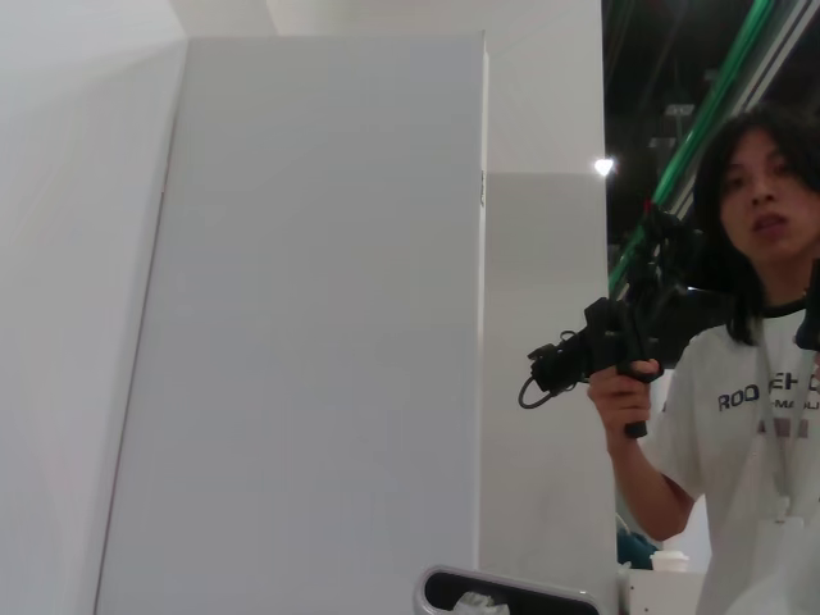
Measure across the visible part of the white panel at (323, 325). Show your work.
Physical size ≈ 38.5 cm
Opposite edges: (142, 322), (478, 328)
Apparent size = √((478 - 142)² + (328 - 322)²) = 336 px
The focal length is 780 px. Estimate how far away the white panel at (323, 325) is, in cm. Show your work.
Depth = focal length · physical size / apparent size = 780 · 38.5 / 336 = 89.4 cm
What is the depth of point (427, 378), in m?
0.847
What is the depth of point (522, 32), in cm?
222.5
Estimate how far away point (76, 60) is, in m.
0.755
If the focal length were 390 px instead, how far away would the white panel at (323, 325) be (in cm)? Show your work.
Depth = focal length · physical size / apparent size = 390 · 38.5 / 336 = 44.7 cm
